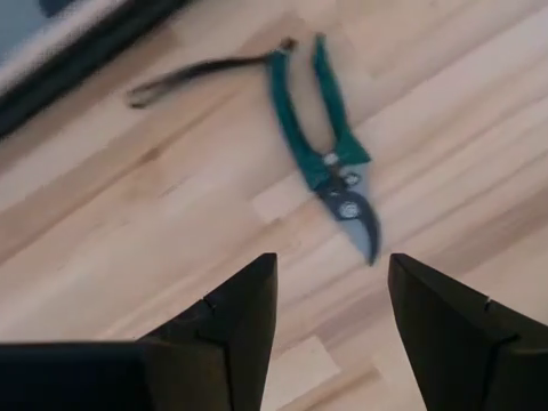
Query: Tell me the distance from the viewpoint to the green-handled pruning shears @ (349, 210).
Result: Around 27 cm.
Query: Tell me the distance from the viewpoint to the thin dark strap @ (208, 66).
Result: Around 26 cm.
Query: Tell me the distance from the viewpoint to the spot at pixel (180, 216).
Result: Around 28 cm.
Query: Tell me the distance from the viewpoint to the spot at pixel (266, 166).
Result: Around 27 cm.
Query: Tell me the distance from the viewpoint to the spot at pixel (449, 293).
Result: Around 7 cm.
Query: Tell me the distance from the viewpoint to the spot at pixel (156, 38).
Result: Around 26 cm.
